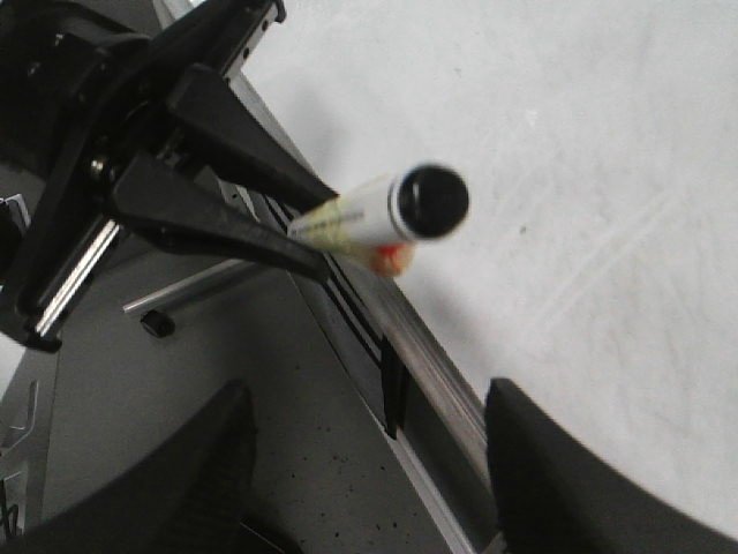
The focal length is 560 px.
(1) nearer the camera? the surface at <520, 66> or the surface at <373, 292>
Solution: the surface at <520, 66>
(2) nearer the camera? the surface at <614, 260> or the surface at <292, 126>
Solution: the surface at <614, 260>
(3) nearer the camera? the surface at <141, 402> or the surface at <609, 134>
Solution: the surface at <609, 134>
(4) From where this photo was taken, how far away is the surface at <185, 170>? A rough figure will do.
Solution: approx. 218 mm
